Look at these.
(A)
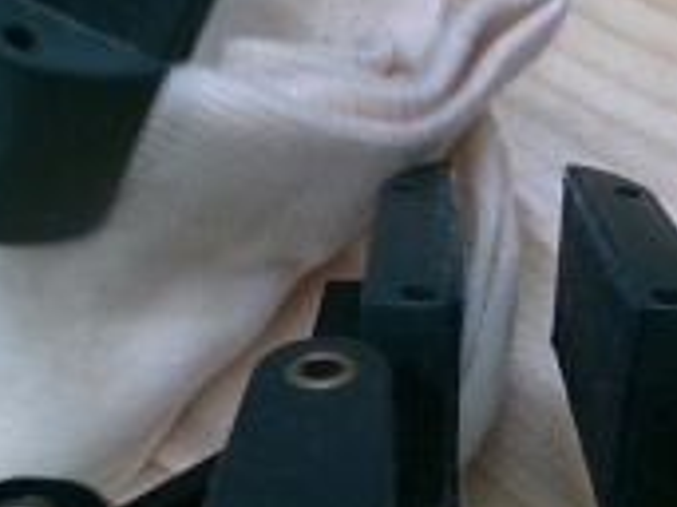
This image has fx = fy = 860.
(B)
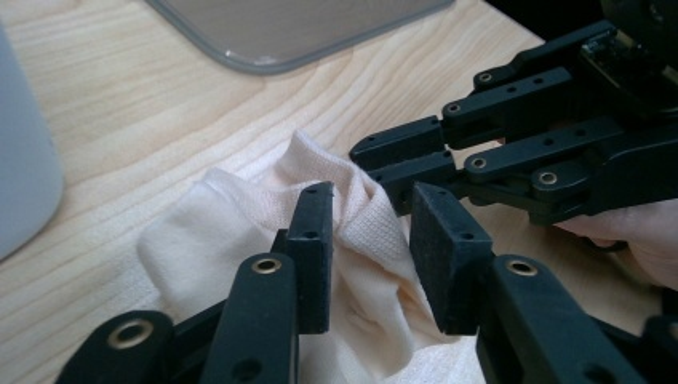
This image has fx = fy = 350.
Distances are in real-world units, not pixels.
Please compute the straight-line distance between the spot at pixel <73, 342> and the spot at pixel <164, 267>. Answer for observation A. 0.5 inches
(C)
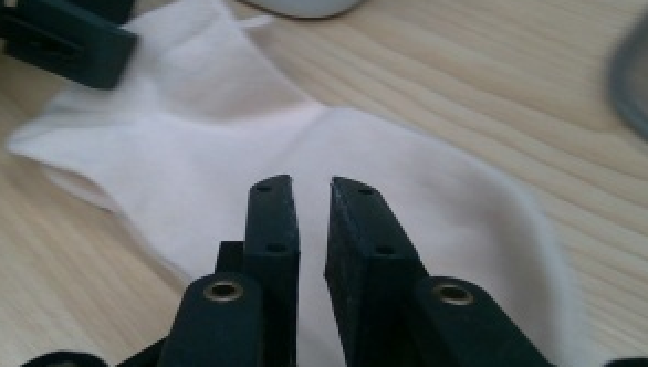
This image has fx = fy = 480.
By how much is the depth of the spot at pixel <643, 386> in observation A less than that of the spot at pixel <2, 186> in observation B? 1.0 inches
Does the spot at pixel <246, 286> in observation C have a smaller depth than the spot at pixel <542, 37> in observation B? Yes
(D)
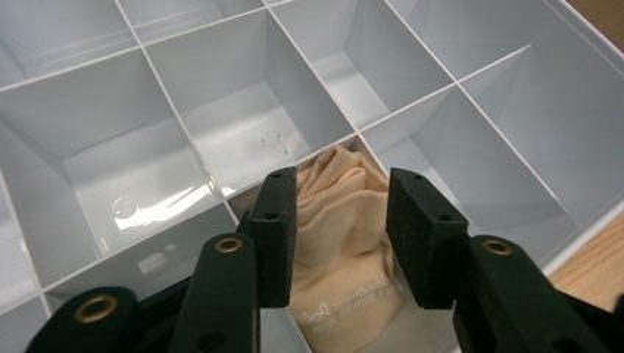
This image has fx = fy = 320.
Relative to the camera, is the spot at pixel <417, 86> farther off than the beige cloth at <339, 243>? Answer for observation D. Yes
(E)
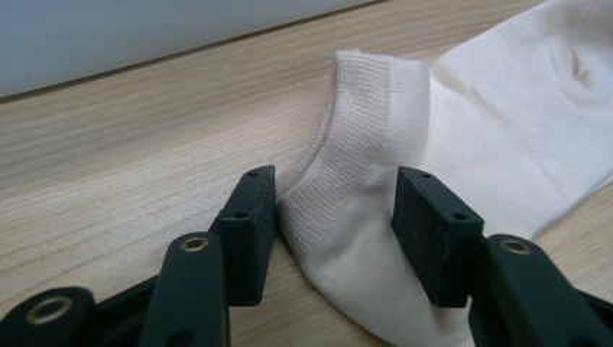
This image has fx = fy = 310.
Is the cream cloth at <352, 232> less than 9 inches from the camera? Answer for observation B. Yes
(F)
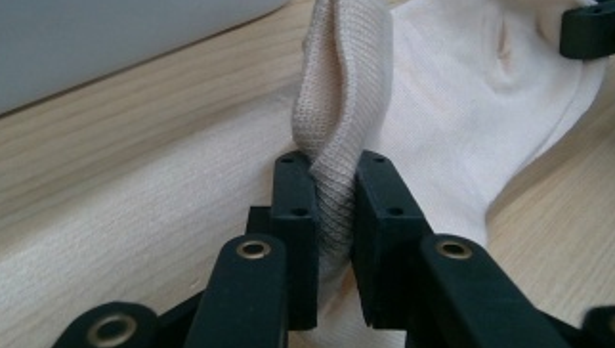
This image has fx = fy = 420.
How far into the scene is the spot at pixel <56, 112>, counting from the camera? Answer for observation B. 6.0 inches
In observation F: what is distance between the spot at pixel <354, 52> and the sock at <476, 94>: 3.8 inches
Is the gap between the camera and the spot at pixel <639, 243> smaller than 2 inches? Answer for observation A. No
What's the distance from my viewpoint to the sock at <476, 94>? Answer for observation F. 6.7 inches
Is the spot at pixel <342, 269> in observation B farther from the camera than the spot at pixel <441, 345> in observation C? Yes
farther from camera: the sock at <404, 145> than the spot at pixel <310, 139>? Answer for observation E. No
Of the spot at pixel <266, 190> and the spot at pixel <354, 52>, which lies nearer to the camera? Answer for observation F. The spot at pixel <354, 52>
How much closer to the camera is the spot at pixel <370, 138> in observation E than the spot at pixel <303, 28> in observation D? 3.0 inches
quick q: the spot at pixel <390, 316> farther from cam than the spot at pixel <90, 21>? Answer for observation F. No
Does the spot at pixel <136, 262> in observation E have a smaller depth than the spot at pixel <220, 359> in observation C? No
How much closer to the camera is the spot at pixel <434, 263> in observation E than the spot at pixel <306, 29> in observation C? 5.5 inches
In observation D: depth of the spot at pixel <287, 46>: 6.1 inches
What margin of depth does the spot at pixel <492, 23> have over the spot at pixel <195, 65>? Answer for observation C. 2.2 inches
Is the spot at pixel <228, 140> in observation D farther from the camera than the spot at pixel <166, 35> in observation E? Yes
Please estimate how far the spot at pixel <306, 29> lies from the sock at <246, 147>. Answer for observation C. 2.9 inches
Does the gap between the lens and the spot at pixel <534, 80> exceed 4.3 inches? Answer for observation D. Yes
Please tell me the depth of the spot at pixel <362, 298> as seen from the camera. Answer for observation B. 4.1 inches
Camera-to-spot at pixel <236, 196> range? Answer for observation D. 4.7 inches
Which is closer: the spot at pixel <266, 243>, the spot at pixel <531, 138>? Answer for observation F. The spot at pixel <266, 243>
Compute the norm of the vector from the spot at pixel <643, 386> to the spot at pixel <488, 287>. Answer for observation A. 1.2 inches
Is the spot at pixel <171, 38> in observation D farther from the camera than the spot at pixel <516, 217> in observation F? No
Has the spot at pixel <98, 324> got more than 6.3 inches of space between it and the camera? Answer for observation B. No
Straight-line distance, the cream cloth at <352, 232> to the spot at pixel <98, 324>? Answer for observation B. 3.5 inches
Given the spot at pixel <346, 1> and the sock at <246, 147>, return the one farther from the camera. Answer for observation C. The spot at pixel <346, 1>
